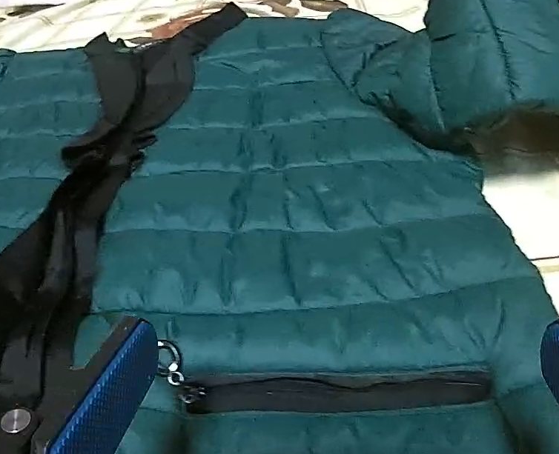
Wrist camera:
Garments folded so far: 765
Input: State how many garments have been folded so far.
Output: 765 garments
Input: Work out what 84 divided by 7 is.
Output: 84 divided by 7 is 12.
Input: Estimate depth: pixel (153,337). Report lengths in mm.
Output: about 111 millimetres
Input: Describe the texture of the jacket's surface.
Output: Puffy, with stitched horizontal quilting
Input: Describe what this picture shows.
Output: A puffy teal jacket with black trim and a zipped pocket lies spread out on a light surface, with parts of a blue and black gripper at the edges of the view.
Input: Length of the straight line joining pixel (302,368) and the large green quilted jacket at (280,184) in mm?
Output: about 107 millimetres
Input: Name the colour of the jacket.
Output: The jacket is dark teal green.
Input: how far away is the large green quilted jacket at (280,184) from the camera in this shot
Report lengths in mm.
Output: about 238 millimetres
